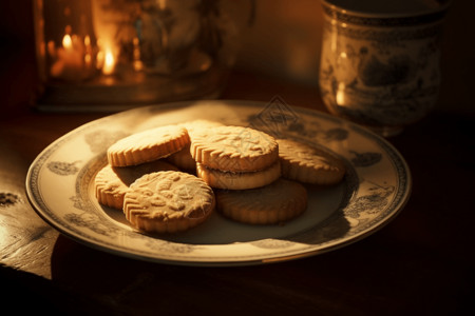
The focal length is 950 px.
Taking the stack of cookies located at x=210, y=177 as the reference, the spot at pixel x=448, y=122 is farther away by 142mm.
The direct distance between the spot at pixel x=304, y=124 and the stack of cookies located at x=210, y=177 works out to 116mm.
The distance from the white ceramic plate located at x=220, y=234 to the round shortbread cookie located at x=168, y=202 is 36mm.
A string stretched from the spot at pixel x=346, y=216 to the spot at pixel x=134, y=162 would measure 137mm.
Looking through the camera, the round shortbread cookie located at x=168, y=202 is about 550mm away.
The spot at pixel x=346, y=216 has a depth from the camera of 557mm.
